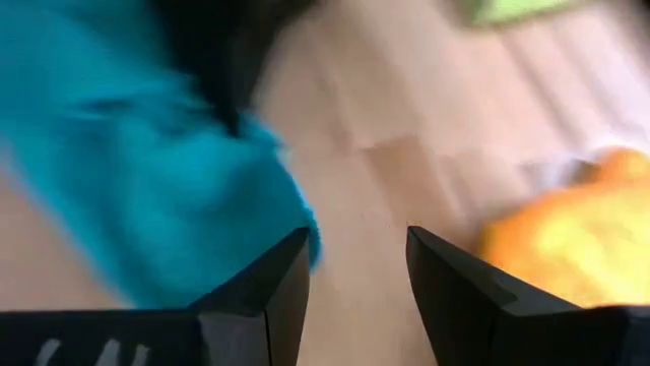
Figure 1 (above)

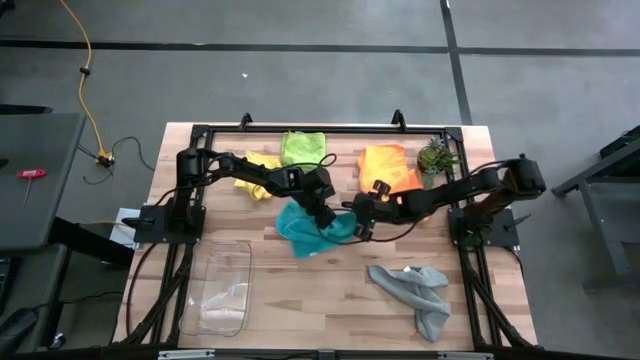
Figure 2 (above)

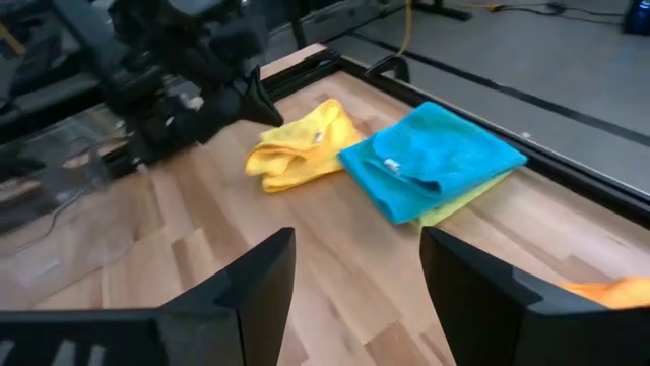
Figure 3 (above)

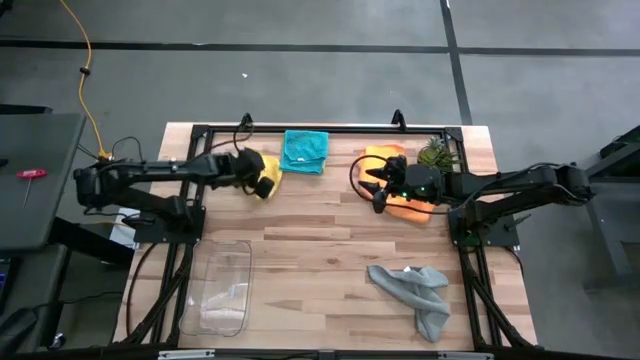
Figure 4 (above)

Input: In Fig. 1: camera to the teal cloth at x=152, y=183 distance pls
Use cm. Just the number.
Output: 16.3
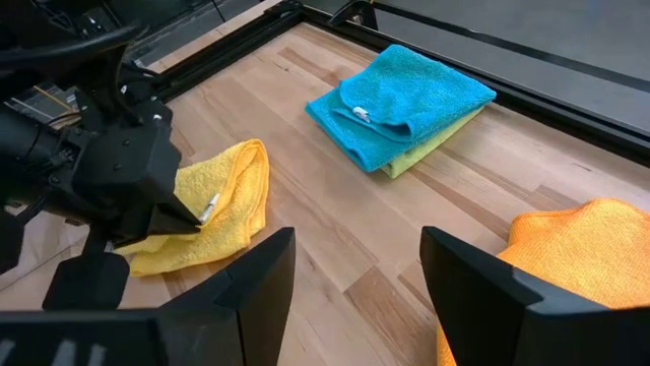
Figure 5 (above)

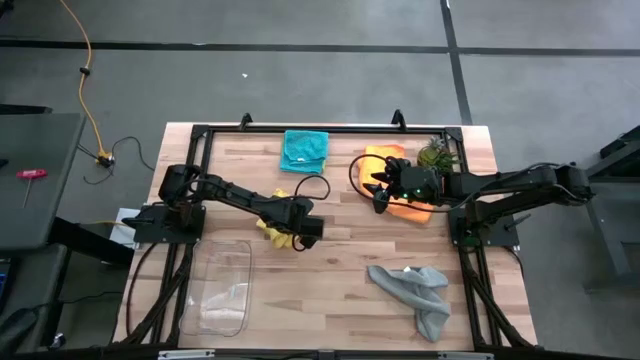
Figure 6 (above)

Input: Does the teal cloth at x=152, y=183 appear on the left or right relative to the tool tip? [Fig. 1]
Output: left
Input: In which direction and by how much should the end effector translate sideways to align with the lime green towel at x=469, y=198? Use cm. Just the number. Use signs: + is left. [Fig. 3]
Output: -14.5
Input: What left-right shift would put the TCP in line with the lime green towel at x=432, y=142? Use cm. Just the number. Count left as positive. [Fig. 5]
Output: -9.8
